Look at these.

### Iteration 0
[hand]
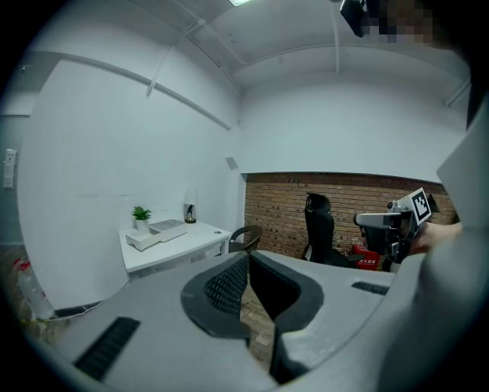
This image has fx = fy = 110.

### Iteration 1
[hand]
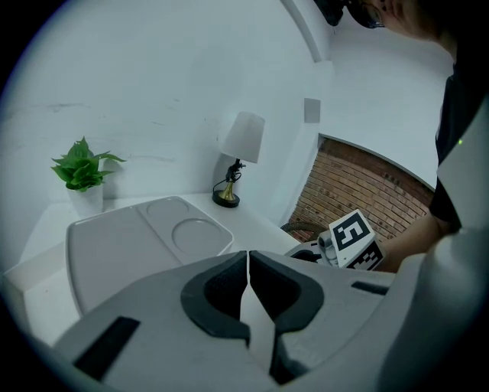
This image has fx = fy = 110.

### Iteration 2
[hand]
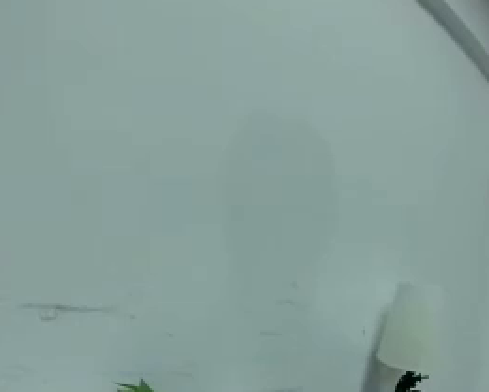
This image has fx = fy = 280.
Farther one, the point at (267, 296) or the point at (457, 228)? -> point at (457, 228)
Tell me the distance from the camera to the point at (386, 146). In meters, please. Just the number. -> 0.67
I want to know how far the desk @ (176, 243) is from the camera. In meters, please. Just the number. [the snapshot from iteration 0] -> 0.69
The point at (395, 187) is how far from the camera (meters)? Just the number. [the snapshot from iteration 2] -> 0.66
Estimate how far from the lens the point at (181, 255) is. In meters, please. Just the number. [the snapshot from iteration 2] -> 0.44
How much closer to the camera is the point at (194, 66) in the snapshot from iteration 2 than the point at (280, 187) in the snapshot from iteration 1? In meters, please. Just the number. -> 0.63
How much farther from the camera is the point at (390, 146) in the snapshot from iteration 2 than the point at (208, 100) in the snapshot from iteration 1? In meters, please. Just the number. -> 0.31
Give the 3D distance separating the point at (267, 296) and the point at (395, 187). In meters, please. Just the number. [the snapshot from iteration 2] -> 0.43
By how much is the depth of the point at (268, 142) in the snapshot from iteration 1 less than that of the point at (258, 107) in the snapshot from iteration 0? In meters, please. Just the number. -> 0.96
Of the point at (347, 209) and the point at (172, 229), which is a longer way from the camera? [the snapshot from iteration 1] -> point at (347, 209)
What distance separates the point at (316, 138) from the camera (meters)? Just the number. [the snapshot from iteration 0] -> 1.27
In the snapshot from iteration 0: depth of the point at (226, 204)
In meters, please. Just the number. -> 1.88
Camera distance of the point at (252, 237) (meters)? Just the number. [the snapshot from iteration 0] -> 1.47
